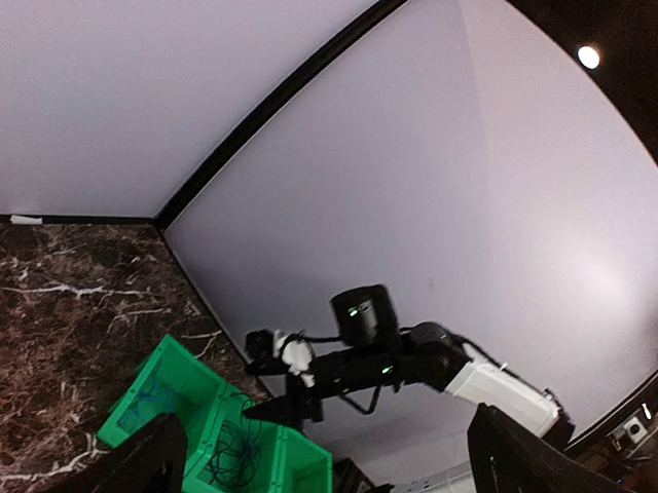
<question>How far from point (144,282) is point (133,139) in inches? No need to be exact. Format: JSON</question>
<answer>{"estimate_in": 11}</answer>
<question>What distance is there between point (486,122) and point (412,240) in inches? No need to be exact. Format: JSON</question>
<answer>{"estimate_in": 11}</answer>
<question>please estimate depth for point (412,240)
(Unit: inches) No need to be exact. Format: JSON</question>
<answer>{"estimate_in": 26}</answer>
